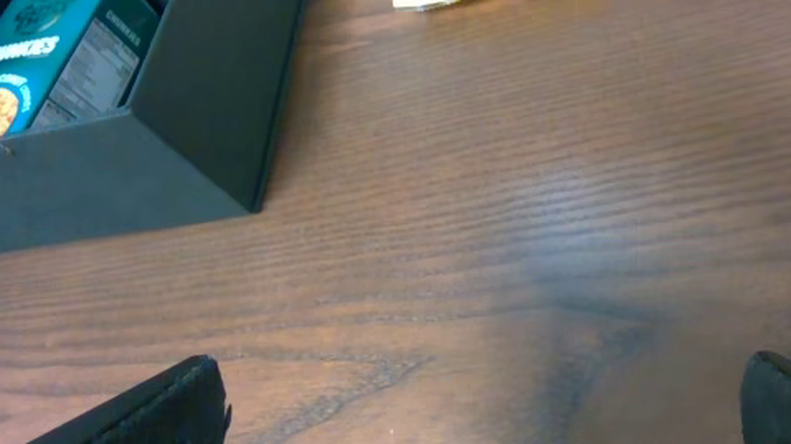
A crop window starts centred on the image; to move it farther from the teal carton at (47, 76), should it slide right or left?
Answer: right
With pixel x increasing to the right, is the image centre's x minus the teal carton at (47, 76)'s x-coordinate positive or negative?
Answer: positive
